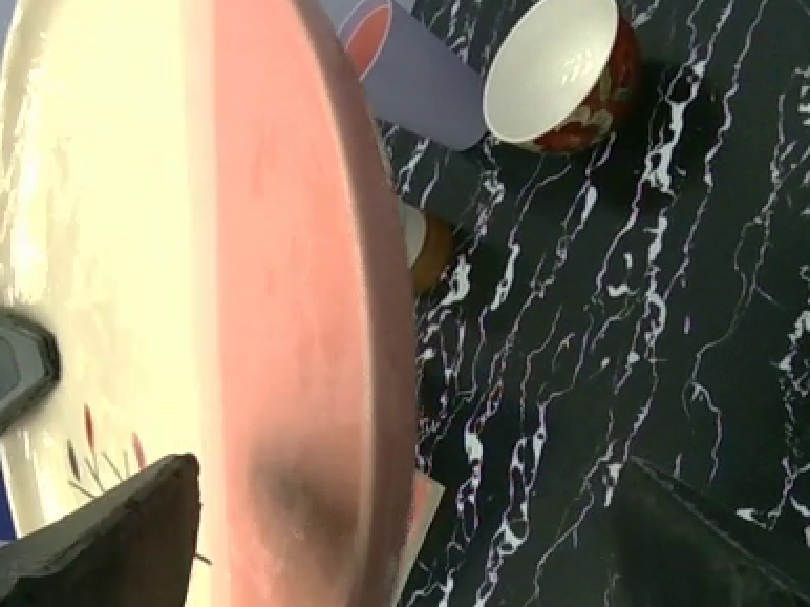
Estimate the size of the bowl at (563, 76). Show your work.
True span ≈ 10.7 cm
Edge pixels: (505, 142), (620, 14)
Apparent span = √((620 − 505)² + (142 − 14)²) = 172 px
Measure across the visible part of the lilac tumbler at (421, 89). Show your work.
True span ≈ 14.5 cm
Edge pixels: (345, 21), (478, 140)
Apparent span = √((478 − 345)² + (140 − 21)²) = 178 px
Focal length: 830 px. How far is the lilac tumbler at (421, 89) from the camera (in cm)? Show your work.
Depth = focal length × true span / apparent span = 830 × 14.5 / 178 = 67.6 cm
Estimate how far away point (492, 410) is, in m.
0.587
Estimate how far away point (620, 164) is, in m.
0.559
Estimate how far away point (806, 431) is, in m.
0.406
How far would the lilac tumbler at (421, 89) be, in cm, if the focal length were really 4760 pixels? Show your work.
Depth = focal length × true span / apparent span = 4760 × 14.5 / 178 = 387.8 cm
